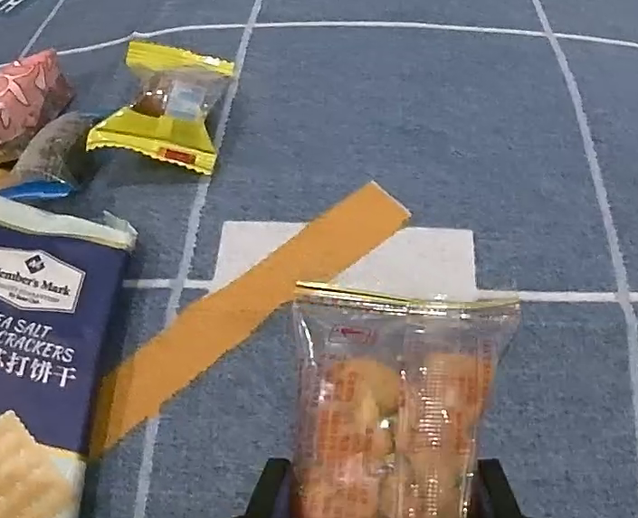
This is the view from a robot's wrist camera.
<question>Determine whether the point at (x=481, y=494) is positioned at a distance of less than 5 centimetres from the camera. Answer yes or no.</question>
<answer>No</answer>
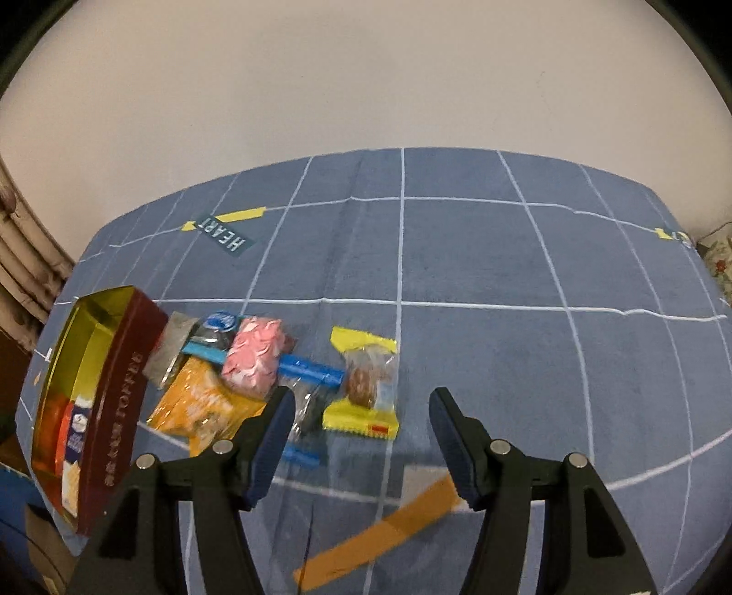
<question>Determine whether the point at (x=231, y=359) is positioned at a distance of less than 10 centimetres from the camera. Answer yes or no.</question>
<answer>No</answer>
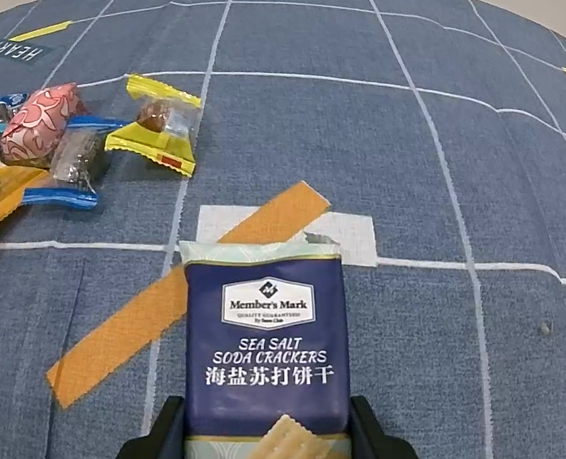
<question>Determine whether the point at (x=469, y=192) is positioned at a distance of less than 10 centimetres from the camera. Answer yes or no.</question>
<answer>No</answer>
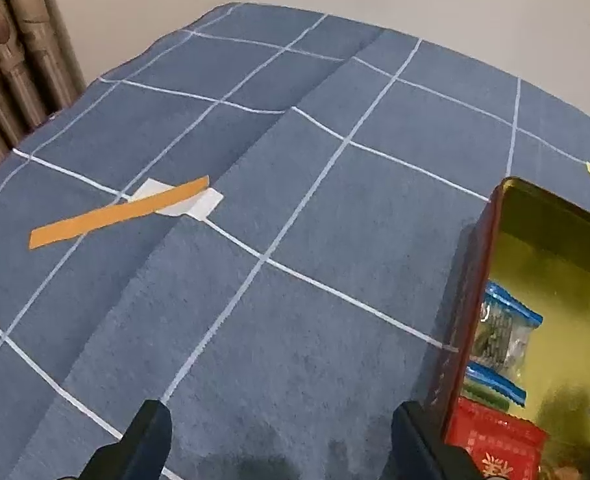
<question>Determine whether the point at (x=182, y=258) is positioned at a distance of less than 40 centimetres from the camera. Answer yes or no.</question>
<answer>Yes</answer>
